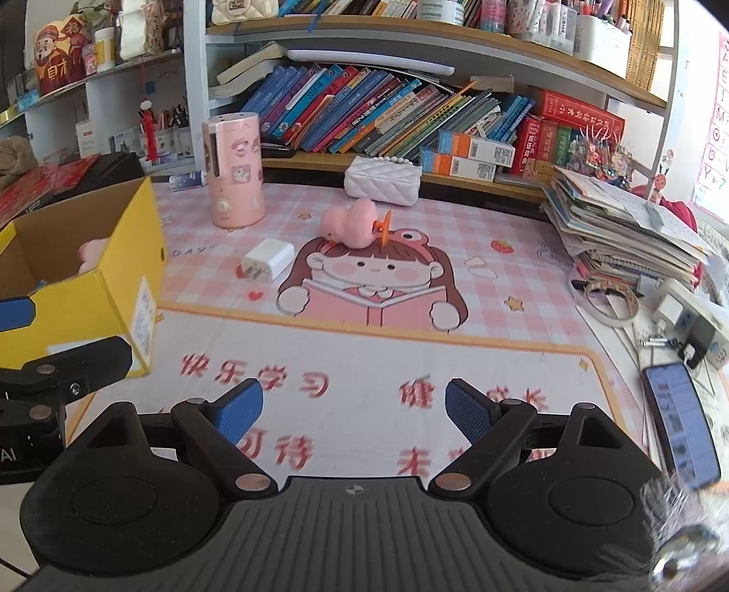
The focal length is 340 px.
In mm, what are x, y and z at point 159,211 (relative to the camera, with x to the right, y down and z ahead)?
(-349, -165, 533)

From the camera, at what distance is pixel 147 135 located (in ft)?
1.907

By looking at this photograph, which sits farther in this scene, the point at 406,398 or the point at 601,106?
the point at 601,106

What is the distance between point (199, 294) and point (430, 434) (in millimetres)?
284

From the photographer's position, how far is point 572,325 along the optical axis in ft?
1.137

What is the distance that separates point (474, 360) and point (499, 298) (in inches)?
4.41

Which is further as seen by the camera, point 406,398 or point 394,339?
point 394,339

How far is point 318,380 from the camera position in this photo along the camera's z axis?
0.930ft

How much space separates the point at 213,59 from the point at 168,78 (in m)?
0.394

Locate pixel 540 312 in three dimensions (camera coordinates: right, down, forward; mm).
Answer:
(226, 12, 364)

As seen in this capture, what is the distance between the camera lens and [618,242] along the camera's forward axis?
14.95 inches

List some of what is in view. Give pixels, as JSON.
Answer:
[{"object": "phone", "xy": [681, 421]}]

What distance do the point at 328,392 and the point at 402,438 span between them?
72 mm

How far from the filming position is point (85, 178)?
57.6cm

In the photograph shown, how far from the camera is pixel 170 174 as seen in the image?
2.347 ft

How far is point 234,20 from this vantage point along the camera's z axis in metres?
0.431

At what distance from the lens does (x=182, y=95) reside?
0.781 metres

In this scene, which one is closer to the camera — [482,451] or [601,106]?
[482,451]
